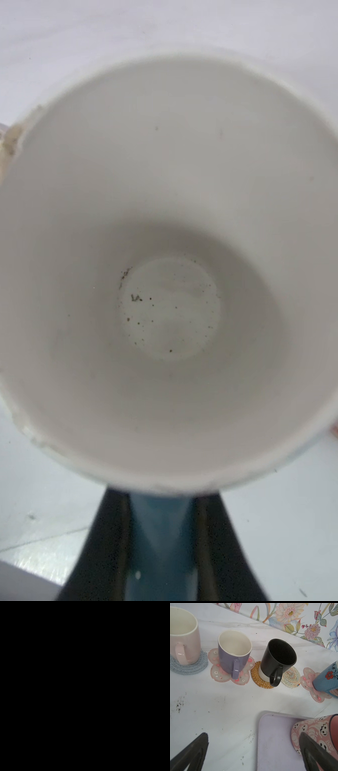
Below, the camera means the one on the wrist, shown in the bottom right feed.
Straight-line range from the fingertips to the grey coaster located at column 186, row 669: 26.1 cm.
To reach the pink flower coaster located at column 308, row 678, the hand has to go right.
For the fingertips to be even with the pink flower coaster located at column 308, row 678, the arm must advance 30.9 cm.
